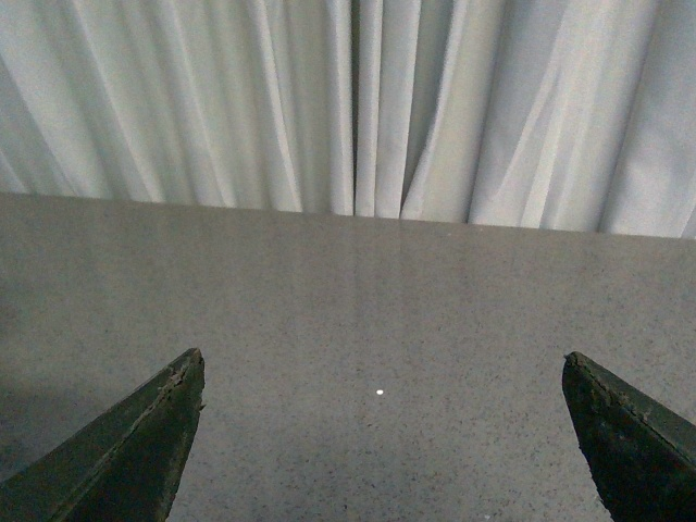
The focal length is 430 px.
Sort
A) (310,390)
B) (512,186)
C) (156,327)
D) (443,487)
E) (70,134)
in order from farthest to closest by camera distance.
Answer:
(70,134), (512,186), (156,327), (310,390), (443,487)

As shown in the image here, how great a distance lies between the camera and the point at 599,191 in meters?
0.611

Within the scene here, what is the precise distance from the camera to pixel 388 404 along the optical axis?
378mm

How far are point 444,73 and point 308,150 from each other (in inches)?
9.32

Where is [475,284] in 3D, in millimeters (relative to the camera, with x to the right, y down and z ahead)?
(154, 22, 524)

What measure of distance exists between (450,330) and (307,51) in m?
0.414

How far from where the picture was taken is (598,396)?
85 millimetres

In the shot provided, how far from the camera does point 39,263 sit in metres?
0.598

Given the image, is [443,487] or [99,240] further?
[99,240]

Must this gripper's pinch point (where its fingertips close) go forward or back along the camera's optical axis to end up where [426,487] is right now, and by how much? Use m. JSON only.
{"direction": "forward", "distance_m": 0.213}

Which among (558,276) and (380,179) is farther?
(380,179)

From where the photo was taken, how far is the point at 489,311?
47.9cm

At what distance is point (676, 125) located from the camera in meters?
0.508

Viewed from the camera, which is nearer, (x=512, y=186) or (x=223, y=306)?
(x=223, y=306)

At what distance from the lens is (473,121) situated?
1.920ft

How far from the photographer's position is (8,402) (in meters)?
0.395

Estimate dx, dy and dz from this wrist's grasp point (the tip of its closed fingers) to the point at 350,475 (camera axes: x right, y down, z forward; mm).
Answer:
(-6, 135, 223)

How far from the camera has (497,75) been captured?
53.3 cm

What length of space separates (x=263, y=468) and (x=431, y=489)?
0.127 metres

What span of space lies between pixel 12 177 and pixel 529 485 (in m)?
0.952

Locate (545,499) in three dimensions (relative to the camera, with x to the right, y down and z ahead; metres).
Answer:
(0.139, 0.165, 0.302)

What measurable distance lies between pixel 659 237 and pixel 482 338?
35.6cm

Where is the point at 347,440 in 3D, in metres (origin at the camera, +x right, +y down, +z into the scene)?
(-0.001, 0.141, 0.348)

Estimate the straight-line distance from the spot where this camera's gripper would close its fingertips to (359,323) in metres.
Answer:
0.374

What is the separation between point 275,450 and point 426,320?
0.211 meters

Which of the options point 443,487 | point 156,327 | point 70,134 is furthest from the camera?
point 70,134

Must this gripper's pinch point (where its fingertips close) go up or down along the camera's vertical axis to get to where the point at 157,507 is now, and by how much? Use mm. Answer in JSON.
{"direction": "down", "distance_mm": 23}
